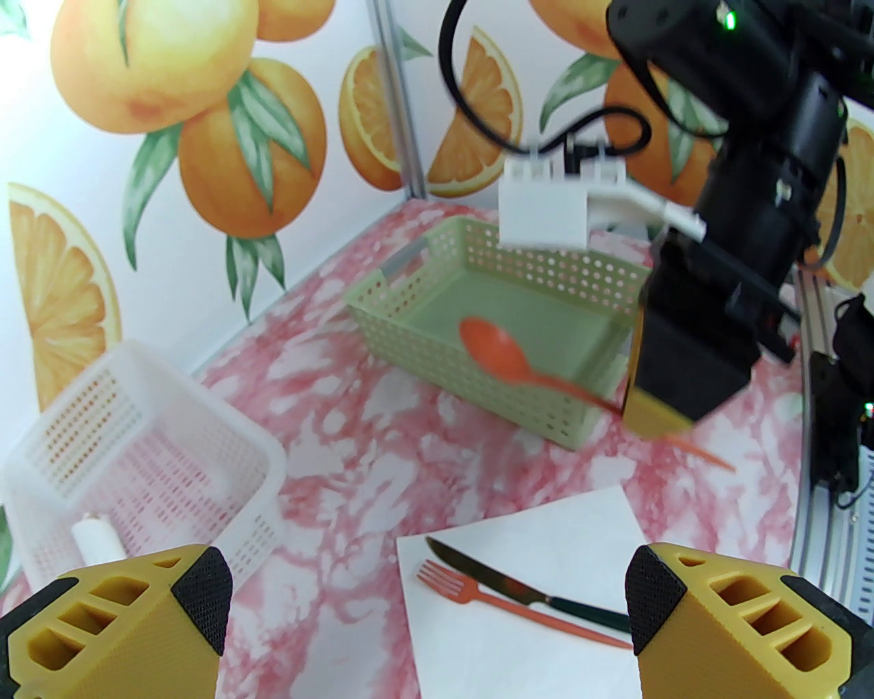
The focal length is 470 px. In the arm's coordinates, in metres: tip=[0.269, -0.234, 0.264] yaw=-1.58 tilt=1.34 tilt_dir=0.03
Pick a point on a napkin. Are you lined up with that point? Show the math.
Napkin: at (478, 662)
Going straight down, the gripper lands at: (475, 686)
Gap right in the image ≈ 0.004 m
Gap up in the image ≈ 0.020 m
Image right, in the arm's axes = (cos(yaw), sin(yaw)) = (cos(-1.58), sin(-1.58)) = (-0.009, -1.000)
Image up, in the arm's axes = (-sin(yaw), cos(yaw)) = (1.000, -0.009)
Move = gap right · image right + gap up · image up = 0.004 · (-0.009, -1.000) + 0.020 · (1.000, -0.009) = (0.020, -0.004) m
Target = tip + move = (0.269, -0.234) + (0.020, -0.004) = (0.289, -0.238) m
Length of the move = √(0.020² + (-0.004)²) = 0.02040 m
Lined up (within 0.02 m)? 0.02040 ≥ 0.02, so no
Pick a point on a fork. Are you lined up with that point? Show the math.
Fork: at (505, 604)
Going straight down, the gripper lands at: (475, 686)
Gap right in the image ≈ 0.027 m
Gap up in the image ≈ 0.064 m
Image right, in the arm's axes = (cos(yaw), sin(yaw)) = (cos(-1.58), sin(-1.58)) = (-0.009, -1.000)
Image up, in the arm's axes = (-sin(yaw), cos(yaw)) = (1.000, -0.009)
Move = gap right · image right + gap up · image up = 0.027 · (-0.009, -1.000) + 0.064 · (1.000, -0.009) = (0.064, -0.028) m
Target = tip + move = (0.269, -0.234) + (0.064, -0.028) = (0.333, -0.262) m
Length of the move = √(0.064² + (-0.028)²) = 0.070 m
Lined up (within 0.02 m)? 0.070 ≥ 0.02, so no
